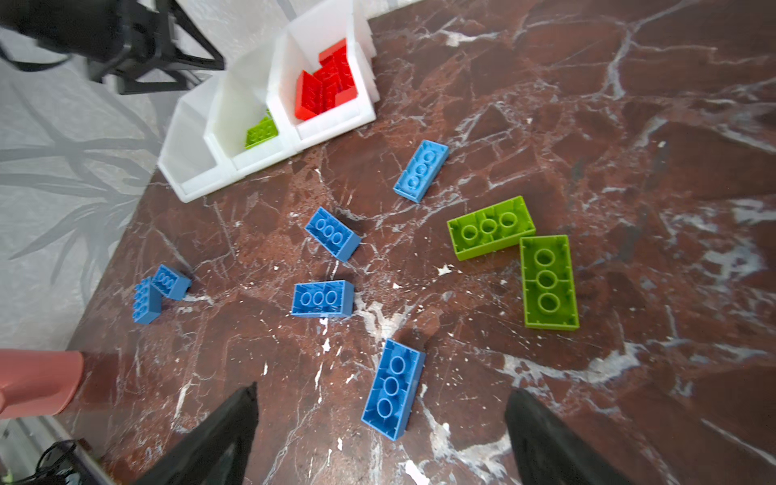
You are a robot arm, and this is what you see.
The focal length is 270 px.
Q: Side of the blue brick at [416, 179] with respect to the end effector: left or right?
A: Right.
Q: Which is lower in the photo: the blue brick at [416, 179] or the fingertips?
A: The fingertips.
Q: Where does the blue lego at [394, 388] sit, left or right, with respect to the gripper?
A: Right.
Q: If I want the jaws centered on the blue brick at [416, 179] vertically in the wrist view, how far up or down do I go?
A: 1.3 cm up.
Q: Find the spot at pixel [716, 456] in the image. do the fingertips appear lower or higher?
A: Higher.
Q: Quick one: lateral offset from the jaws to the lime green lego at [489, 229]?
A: 10.2 cm to the right.
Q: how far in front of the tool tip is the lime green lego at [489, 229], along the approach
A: 16.1 cm.
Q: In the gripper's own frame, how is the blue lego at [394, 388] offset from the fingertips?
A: 1.6 cm to the right / 11.5 cm down / 9.1 cm forward.
